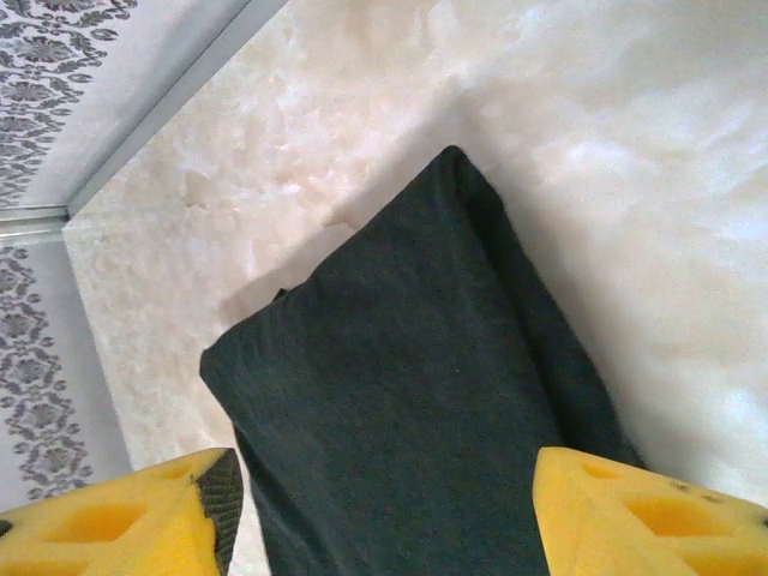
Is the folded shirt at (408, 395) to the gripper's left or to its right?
Right!
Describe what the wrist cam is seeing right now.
A dark folded piece of fabric lies on a cream, marbled surface, between two yellow gripper fingers at the bottom of the frame. On the left, the surface meets pale panels with a grey ornate pattern, with a light grey trim strip along one edge.
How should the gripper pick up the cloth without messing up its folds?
Pinch through all the layers at a folded edge and lift slowly, keeping it supported.
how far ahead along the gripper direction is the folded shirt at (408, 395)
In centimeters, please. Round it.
10cm in the pointing direction.
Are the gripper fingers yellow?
Yes, both are yellow.
